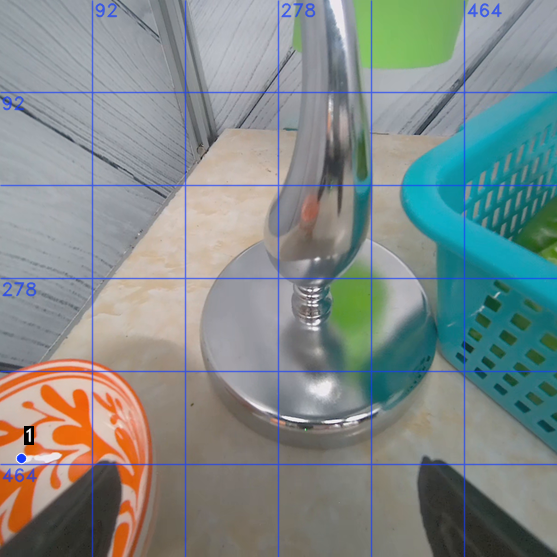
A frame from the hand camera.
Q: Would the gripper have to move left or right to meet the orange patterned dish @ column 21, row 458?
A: left
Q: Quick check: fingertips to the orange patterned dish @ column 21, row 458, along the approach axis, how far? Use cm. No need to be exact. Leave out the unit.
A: 4
